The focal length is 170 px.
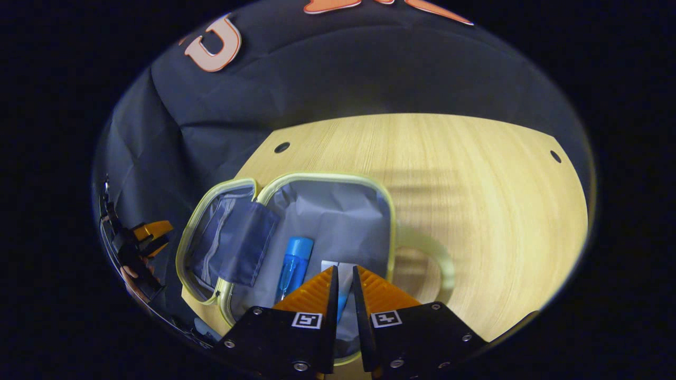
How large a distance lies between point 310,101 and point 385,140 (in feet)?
0.91

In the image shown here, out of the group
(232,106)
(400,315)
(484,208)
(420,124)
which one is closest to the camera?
(400,315)

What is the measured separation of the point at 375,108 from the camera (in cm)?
41.7

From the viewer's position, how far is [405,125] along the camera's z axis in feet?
1.17

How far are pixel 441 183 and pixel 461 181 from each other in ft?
0.13

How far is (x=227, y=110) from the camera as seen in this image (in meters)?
0.40

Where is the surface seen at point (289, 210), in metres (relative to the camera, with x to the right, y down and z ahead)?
(-0.075, 0.006, 0.272)

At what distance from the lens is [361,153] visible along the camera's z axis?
0.35m

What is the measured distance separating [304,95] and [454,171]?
1.475 ft

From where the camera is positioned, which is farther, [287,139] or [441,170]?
[287,139]

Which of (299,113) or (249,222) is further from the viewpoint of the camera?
(299,113)

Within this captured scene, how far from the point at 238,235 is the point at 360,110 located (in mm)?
472

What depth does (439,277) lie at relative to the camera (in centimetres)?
18.4

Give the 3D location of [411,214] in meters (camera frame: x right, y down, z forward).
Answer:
(0.114, 0.012, 0.247)

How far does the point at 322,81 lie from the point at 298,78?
0.223 feet

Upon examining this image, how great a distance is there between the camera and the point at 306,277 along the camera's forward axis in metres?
0.22

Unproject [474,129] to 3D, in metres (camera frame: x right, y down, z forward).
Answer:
(0.340, -0.215, 0.287)

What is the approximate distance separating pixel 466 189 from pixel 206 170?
77.5cm

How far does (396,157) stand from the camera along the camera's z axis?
0.31m

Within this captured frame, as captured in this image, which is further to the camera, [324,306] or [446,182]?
[446,182]

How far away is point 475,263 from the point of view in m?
0.17

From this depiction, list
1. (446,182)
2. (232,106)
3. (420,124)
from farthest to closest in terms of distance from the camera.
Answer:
(232,106), (420,124), (446,182)

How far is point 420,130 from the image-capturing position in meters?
0.34
